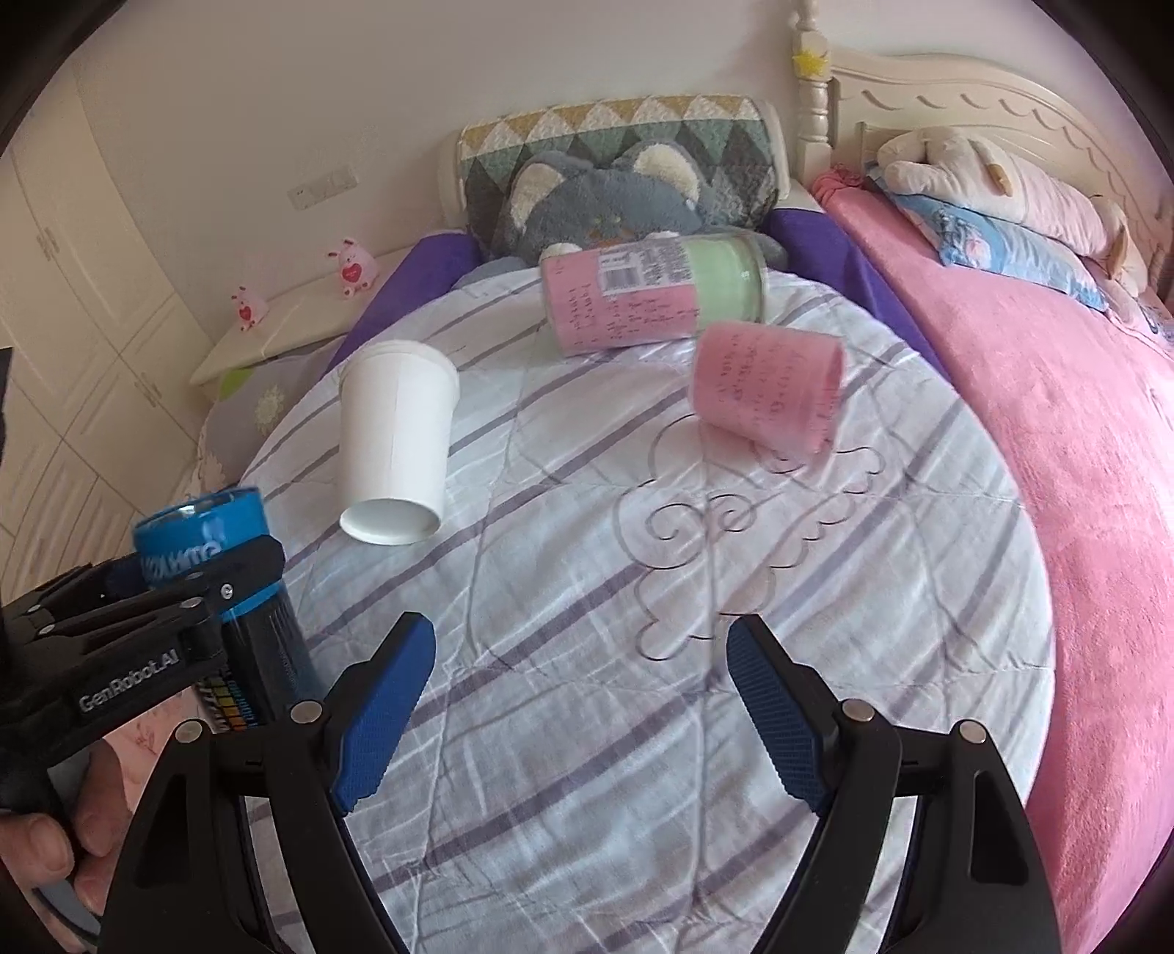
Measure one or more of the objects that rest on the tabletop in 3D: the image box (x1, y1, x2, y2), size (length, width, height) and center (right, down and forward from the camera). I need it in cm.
1. pink cup: [690, 322, 845, 463], [7.4, 4.7, 5.8], [8.8, -3.9, 20.5] cm

